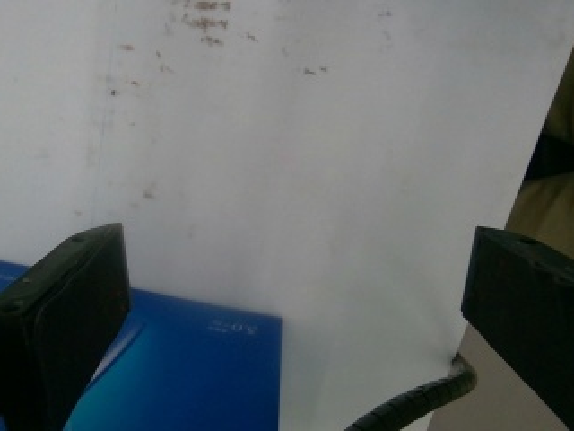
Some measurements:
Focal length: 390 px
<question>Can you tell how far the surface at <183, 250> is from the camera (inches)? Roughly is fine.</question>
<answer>Maybe 11 inches.</answer>
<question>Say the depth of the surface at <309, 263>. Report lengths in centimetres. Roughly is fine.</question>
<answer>About 29 centimetres from the camera.</answer>
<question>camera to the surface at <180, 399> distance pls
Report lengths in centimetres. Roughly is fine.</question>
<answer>Looks like 20 centimetres.</answer>
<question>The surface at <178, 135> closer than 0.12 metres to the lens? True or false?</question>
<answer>false</answer>
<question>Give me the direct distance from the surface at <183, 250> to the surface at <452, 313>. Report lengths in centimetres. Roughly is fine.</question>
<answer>That's roughly 21 centimetres.</answer>
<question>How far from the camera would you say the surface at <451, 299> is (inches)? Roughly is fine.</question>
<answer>Close to 12 inches.</answer>
